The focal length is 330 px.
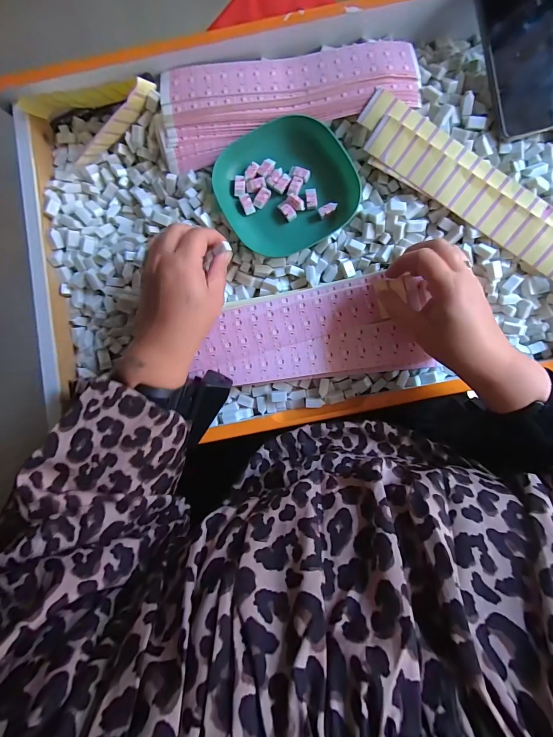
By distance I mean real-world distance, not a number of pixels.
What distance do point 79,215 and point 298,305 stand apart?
10.06 inches

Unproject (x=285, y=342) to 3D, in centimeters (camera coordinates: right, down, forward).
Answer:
(1.3, -3.3, 34.6)

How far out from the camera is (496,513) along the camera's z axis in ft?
0.69

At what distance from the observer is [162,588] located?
0.24 meters

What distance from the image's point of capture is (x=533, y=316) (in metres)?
0.32

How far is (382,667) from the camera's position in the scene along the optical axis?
163 millimetres

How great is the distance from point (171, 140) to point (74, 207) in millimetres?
128

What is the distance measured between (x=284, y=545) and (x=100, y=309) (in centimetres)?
28.9

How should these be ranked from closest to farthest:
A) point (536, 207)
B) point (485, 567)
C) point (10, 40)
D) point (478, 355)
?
point (485, 567) < point (478, 355) < point (536, 207) < point (10, 40)

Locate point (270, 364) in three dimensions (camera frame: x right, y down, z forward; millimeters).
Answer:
(-3, -11, 352)

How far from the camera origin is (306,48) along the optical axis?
29.9 cm

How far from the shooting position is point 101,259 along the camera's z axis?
35.5 cm

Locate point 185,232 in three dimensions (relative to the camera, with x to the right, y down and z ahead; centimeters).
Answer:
(-8.0, -12.8, 29.2)

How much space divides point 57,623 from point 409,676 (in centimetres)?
20.5

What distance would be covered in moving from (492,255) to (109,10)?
5.326 feet

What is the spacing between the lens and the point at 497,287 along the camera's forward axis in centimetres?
31.1

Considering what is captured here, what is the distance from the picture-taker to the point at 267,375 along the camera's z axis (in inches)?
13.91

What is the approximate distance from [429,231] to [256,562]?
328mm

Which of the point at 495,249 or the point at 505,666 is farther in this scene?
the point at 495,249

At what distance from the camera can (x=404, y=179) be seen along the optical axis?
29.8cm

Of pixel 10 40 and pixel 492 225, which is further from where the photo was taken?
pixel 10 40

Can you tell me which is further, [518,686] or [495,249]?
[495,249]

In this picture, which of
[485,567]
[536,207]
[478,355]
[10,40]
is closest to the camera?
[485,567]
